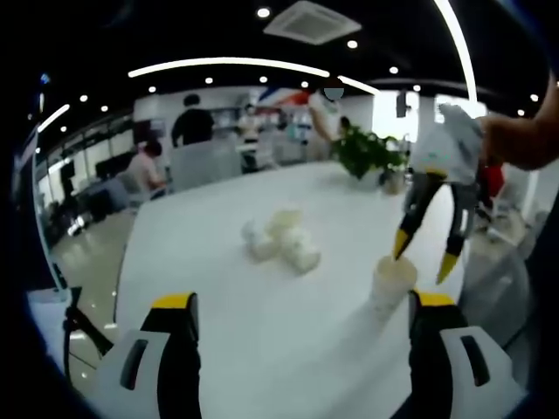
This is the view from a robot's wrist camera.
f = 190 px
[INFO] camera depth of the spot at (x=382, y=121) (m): 5.1
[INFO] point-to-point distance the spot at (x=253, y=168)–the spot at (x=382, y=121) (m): 4.7
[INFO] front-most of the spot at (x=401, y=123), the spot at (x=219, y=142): spot at (x=219, y=142)
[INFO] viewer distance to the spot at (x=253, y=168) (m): 2.8
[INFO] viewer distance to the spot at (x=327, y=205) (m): 0.7
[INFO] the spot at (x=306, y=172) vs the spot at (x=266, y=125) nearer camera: spot at (x=306, y=172)
